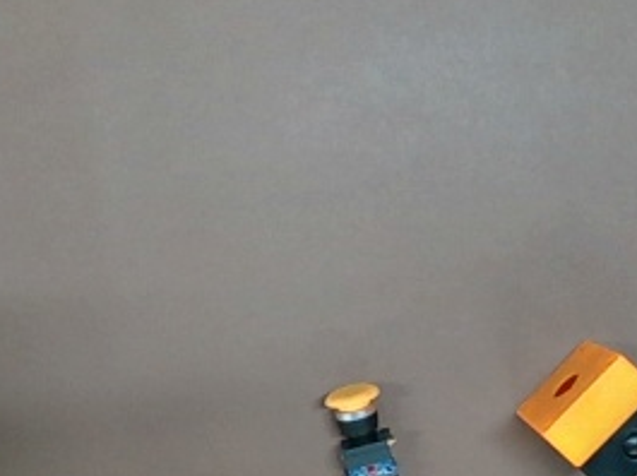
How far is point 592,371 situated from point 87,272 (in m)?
0.35

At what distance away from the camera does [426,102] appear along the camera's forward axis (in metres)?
0.66

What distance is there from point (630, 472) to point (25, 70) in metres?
0.48

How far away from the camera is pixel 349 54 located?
65.7cm

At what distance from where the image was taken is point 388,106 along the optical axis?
0.66 meters

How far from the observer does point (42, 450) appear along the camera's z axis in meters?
0.66

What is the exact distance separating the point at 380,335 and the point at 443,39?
0.20 metres

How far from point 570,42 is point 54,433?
45.1 cm

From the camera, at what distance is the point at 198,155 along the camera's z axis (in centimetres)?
65.5

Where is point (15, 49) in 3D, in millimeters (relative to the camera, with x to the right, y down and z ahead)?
(-208, -128, 648)

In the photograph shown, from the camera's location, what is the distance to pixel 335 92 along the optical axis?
0.66m

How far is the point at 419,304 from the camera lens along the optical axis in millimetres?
664

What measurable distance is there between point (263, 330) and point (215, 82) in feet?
0.57

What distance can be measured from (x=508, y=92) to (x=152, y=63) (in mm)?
242

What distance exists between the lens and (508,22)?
659 millimetres

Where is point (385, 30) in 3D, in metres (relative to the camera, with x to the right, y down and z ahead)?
(0.044, -0.137, 0.657)

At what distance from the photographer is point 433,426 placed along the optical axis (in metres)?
0.67

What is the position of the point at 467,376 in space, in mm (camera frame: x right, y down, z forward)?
(106, 99, 666)
